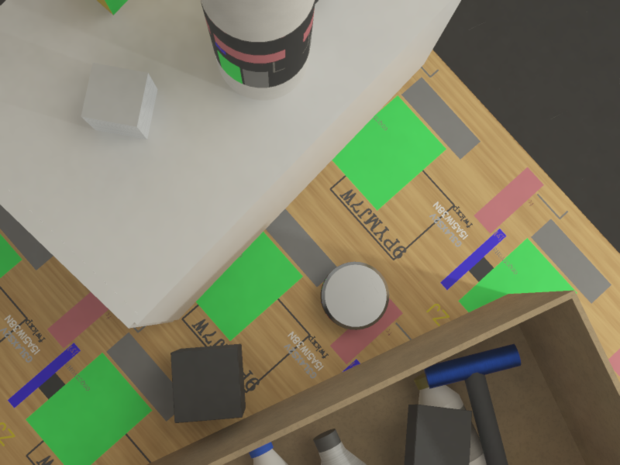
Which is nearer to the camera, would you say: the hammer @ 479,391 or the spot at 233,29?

spot at 233,29

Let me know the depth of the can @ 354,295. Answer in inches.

36.1

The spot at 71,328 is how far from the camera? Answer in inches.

36.8

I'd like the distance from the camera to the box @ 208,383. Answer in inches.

33.5

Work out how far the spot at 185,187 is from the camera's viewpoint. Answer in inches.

27.1

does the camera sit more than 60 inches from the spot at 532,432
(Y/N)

N

